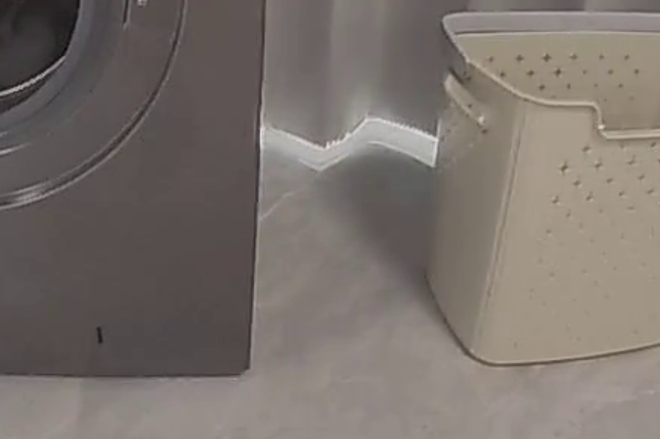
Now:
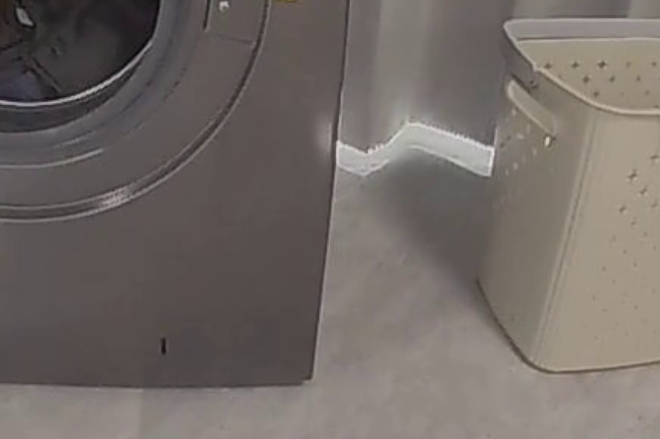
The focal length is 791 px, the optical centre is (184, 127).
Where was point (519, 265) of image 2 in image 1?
[461, 257]
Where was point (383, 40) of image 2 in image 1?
[337, 35]
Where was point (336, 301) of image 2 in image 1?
[282, 294]
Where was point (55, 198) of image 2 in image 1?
out of view
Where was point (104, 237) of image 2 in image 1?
[37, 228]
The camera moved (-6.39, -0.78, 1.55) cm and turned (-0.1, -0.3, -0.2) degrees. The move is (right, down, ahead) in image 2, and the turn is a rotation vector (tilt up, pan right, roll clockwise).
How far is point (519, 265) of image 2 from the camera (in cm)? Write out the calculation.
Same point in image 1: (461, 257)
Lens distortion: too large to triangulate
Depth by eye ≈ 87.1 cm
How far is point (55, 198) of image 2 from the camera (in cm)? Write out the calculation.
Same point in image 1: out of view, so can't triangulate
Depth by eye ≈ 73.9 cm
